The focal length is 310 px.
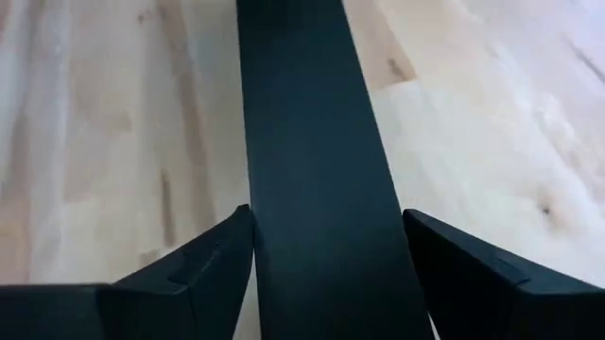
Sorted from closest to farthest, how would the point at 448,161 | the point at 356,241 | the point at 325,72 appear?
the point at 356,241
the point at 325,72
the point at 448,161

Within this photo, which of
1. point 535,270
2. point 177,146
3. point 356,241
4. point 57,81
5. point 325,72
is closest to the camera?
point 535,270

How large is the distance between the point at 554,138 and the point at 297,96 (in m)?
0.128

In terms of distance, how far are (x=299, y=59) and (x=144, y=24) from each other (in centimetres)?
15.0

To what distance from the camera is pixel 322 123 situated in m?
0.111

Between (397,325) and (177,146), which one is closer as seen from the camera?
(397,325)

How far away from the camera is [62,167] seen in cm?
17.5

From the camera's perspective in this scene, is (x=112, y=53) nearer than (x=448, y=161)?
No

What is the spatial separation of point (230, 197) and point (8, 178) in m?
0.136

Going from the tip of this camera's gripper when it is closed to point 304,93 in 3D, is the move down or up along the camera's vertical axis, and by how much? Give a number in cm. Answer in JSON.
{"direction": "up", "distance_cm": 4.8}

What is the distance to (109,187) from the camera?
0.545 feet

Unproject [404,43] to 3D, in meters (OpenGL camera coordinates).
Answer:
(0.059, 0.074, -0.177)

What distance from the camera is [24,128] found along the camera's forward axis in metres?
0.189

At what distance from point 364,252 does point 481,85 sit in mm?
126

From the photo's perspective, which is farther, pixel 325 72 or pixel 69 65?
pixel 69 65

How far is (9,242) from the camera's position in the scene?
0.161 m

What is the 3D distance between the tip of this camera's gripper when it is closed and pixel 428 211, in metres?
0.057

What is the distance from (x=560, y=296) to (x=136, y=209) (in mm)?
170

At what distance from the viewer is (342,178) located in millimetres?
101

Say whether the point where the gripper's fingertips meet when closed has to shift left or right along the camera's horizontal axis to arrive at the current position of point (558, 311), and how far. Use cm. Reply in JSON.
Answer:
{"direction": "right", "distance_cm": 3.1}

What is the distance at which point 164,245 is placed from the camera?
150 mm

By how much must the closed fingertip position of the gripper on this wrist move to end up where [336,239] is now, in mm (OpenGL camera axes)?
(-1, -2, 16)

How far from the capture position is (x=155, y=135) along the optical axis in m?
0.175

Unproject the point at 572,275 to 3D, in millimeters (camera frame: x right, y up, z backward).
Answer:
(110, -43, -124)

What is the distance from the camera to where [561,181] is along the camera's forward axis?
0.139 meters

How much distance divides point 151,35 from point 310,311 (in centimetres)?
20.6

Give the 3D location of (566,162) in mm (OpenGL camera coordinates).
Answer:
(124, 4, -142)
